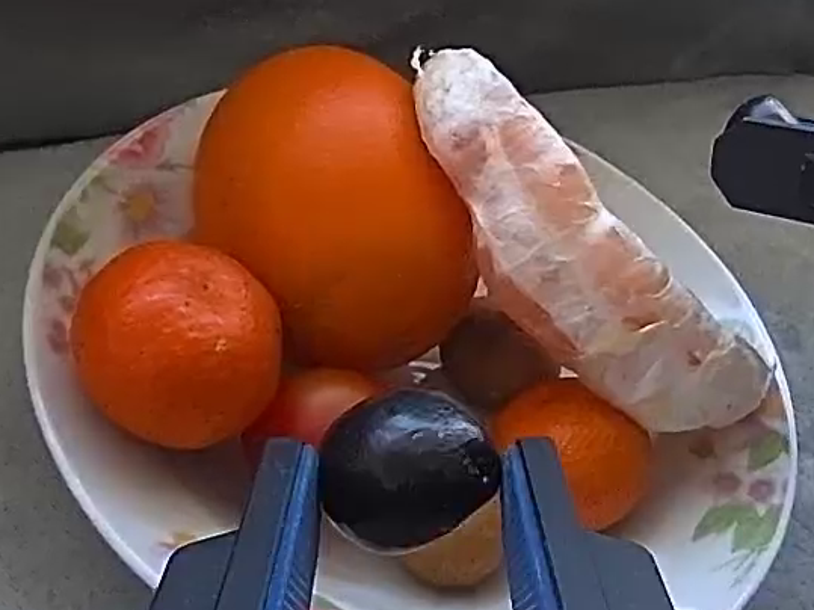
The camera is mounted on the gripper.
Q: If the photo is revealed on screen with a downward wipe, which of the dark plum or the mandarin at (171, 340) shows up first?
A: the mandarin
Q: Treating the image as a 2D array with row 0 at the bottom, is the dark plum in a lower-numbered row than the peeled pomelo segment?
A: yes
Q: Moving leftward in the image from the mandarin at (171, 340), is the gripper heading away from or toward the dark plum?
A: away from
Q: If a function returns true when its first argument is nearer the camera, does `check(the dark plum, the peeled pomelo segment)` return true?
A: yes
Q: If the mandarin at (171, 340) and the dark plum were both pushed rightward across the camera's view, which of the mandarin at (171, 340) or the dark plum would be in the lead?
A: the dark plum
Q: If you set aside whichever of the dark plum and the peeled pomelo segment is farther from the camera, is the dark plum what remains?
A: yes
